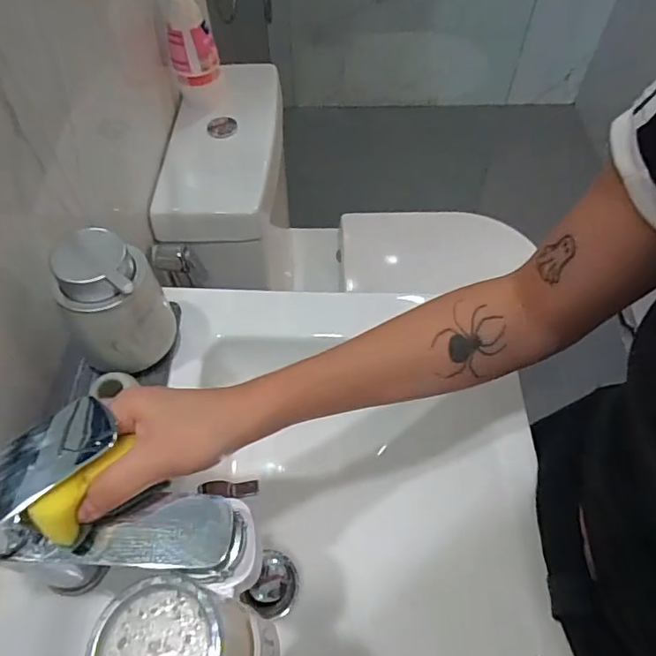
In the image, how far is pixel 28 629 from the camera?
39.4 centimetres

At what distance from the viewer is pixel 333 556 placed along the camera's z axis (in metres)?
0.510

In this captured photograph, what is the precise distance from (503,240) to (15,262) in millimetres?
1036

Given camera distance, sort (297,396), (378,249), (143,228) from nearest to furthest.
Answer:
(297,396)
(143,228)
(378,249)

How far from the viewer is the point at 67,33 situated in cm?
73.7

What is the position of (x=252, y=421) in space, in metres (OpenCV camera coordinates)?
(-0.047, 0.059, 0.329)

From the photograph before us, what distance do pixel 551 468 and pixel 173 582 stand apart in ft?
1.036

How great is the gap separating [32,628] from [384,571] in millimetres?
292

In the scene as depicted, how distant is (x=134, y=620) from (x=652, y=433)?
1.144ft

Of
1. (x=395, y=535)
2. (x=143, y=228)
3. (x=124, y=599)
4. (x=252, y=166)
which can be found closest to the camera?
(x=124, y=599)

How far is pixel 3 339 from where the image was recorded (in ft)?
1.595

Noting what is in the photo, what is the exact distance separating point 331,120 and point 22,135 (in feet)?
6.307

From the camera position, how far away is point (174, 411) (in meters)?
0.321

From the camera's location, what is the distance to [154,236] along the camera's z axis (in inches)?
30.01

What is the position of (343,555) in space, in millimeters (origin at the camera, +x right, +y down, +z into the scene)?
(15, 221, 509)

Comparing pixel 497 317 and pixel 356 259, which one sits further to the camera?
pixel 356 259

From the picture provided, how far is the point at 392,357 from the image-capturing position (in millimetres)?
354

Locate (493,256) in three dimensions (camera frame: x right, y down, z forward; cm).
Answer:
(39.5, -17.0, 124.6)

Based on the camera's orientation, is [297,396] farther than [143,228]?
No

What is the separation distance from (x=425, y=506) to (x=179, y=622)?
31.4 cm

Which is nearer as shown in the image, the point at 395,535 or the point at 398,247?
the point at 395,535

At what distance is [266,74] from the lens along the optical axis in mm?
931

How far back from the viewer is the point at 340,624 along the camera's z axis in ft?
1.560
